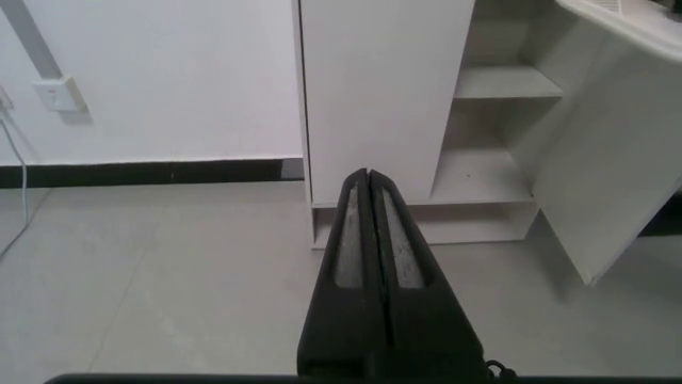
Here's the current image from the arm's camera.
Can you tell me whether point <387, 97> or point <127, 40> is closer to the camera? point <387, 97>
So how far away from us is point <291, 281> in this picture, in centimeters? Leave out the unit. 73.7
Estimate how far from the lens point <293, 235> is. I need it in centimeters. Leave out the unit. 82.7
Distance of point <171, 108> from the lens, in centimeters? Leave out the unit. 82.1
How far does point <79, 282> lie from the point of view of this shot, in centimeters? Leave out the unit. 72.2
